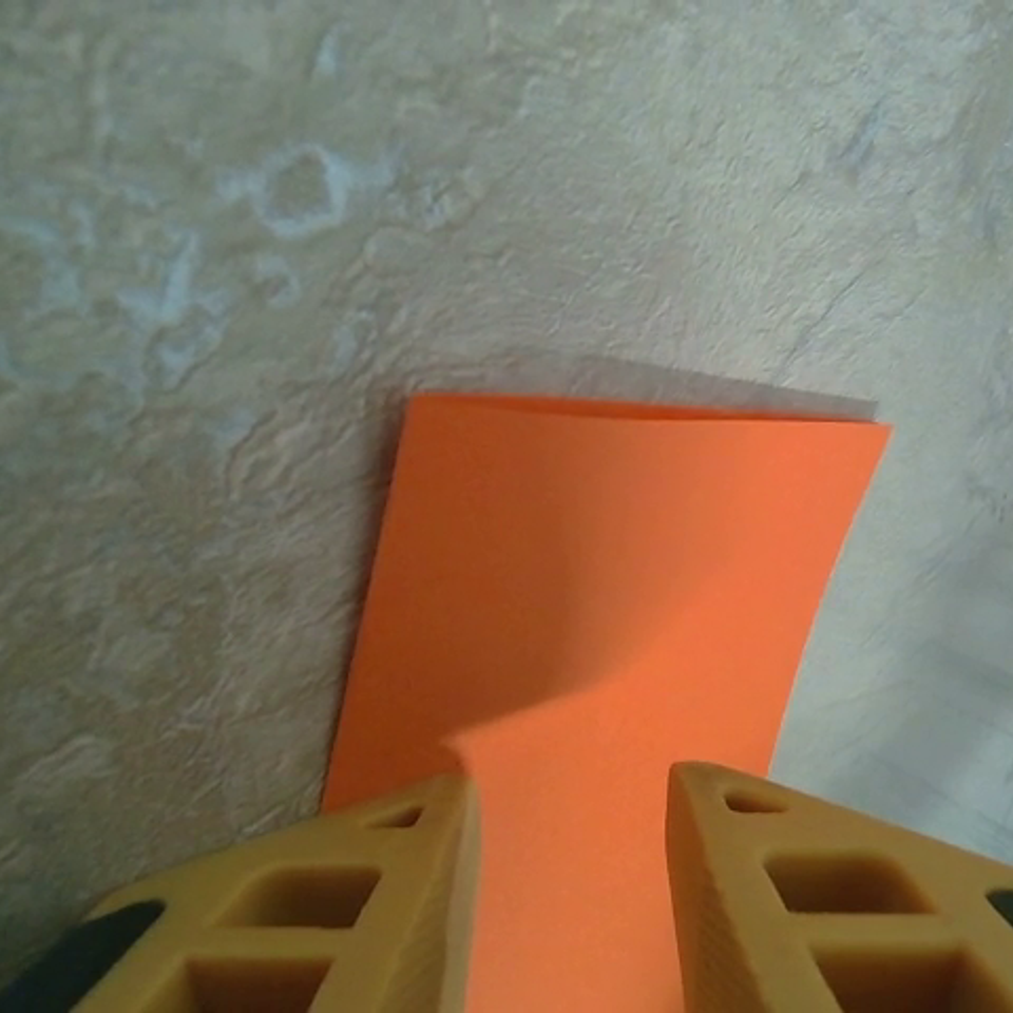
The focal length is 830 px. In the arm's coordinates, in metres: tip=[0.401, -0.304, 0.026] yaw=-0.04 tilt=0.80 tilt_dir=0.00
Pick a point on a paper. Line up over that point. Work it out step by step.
Paper: at (608, 613)
Where the gripper would land: (527, 774)
Offset right in the picture: about 0.013 m
Offset up in the picture: about 0.018 m
Picture right, in the arm's axes = (cos(yaw), sin(yaw)) = (cos(-0.04), sin(-0.04)) = (0.999, -0.040)
Picture up, in the arm's axes = (-sin(yaw), cos(yaw)) = (0.040, 0.999)
Move = offset right * picture right + offset up * picture up = 0.013 * (0.999, -0.040) + 0.018 * (0.040, 0.999) = (0.014, 0.017) m
New position = tip + move = (0.401, -0.304) + (0.014, 0.017) = (0.415, -0.287) m
Length of the move = sqrt(0.014^2 + 0.017^2) = 0.022 m
Lined up to begin with (within 0.02 m)? 0.022 >= 0.02, so no
